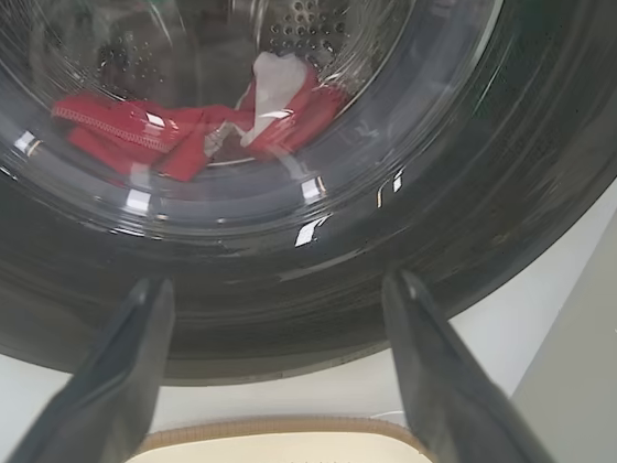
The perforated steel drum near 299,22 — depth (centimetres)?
36.3 centimetres.
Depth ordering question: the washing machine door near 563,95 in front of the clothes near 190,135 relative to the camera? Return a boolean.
true
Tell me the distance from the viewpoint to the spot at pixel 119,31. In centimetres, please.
Close to 34.2 centimetres.
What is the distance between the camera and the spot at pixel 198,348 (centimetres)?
Somewhere near 34.0 centimetres.
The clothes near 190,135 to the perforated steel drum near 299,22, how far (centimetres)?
They're about 10.9 centimetres apart.
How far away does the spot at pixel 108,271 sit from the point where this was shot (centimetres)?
It's roughly 32.0 centimetres from the lens.
